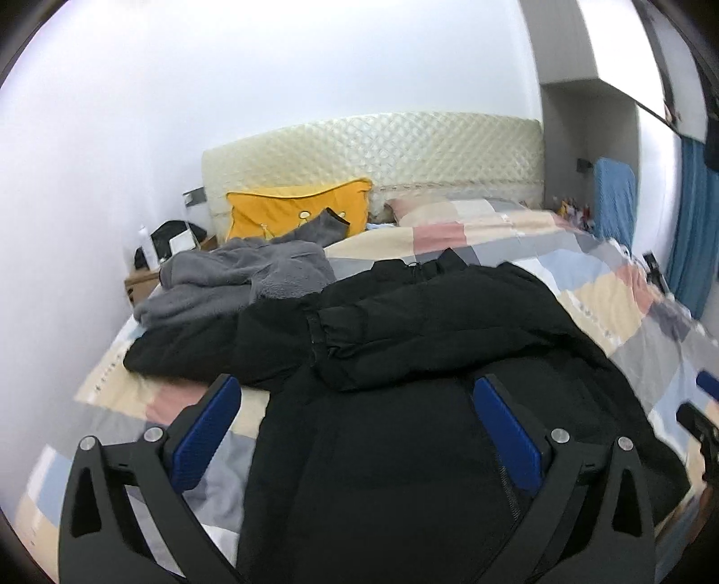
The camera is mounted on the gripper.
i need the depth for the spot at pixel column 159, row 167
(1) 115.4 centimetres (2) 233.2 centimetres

(1)

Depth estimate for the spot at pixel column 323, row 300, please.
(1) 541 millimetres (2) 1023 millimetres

(1)

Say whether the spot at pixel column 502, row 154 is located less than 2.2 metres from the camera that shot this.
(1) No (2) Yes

(2)

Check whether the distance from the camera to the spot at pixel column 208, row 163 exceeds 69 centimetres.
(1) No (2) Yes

(2)

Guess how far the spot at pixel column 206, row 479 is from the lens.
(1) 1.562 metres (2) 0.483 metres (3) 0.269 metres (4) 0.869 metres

(3)

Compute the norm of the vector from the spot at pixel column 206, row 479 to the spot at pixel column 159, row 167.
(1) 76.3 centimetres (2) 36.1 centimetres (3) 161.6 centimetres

(3)

